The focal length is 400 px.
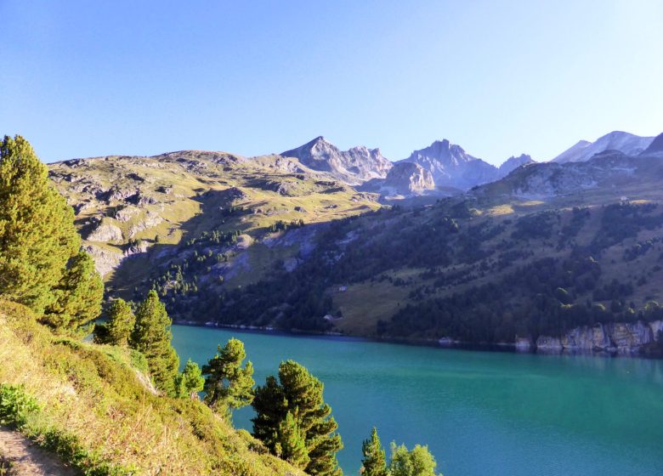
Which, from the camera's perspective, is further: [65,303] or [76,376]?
[65,303]

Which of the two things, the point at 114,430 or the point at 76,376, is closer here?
the point at 114,430

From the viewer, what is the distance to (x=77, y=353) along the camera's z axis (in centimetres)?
2123

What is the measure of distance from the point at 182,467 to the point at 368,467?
24330mm

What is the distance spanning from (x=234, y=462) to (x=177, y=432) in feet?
7.89

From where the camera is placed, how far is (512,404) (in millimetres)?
73750

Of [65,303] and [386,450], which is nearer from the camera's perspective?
[65,303]

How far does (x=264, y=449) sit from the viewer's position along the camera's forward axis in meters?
25.5

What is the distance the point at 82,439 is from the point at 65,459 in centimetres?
51

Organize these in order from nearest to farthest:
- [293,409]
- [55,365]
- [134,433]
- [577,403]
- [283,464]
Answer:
[134,433] < [55,365] < [283,464] < [293,409] < [577,403]

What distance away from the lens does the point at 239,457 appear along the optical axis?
16.5 meters

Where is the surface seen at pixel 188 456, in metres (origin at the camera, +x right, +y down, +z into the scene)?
(-4.32, 6.61, 12.09)

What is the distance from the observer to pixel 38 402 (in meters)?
11.3

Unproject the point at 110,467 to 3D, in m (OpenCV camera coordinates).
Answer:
(-5.14, 5.35, 9.32)

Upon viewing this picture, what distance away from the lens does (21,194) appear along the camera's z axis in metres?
28.5

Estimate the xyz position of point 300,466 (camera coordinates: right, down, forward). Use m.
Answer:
(-2.15, 15.81, 27.72)

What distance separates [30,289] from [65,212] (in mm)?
9731

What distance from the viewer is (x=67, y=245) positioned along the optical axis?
34562mm

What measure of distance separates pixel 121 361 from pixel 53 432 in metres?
15.9

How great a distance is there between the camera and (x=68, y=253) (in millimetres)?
34594

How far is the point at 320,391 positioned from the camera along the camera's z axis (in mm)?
33312

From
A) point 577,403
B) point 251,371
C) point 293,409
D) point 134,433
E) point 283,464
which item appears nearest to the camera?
point 134,433

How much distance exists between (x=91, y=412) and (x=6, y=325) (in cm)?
1108
